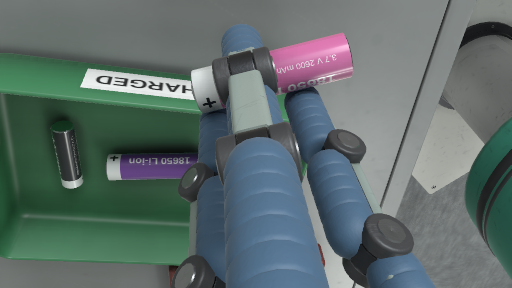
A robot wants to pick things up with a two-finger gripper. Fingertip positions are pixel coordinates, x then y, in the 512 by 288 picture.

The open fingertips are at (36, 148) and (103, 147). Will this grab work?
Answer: Yes

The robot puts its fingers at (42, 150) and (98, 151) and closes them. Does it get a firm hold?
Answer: Yes

